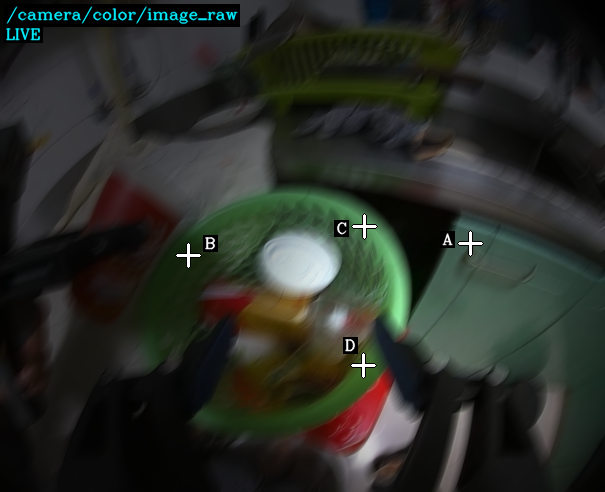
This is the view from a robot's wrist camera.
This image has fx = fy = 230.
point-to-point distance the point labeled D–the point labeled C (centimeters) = 14
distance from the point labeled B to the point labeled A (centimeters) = 37
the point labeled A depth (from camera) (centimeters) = 25
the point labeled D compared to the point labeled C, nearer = point labeled D
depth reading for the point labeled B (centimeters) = 27
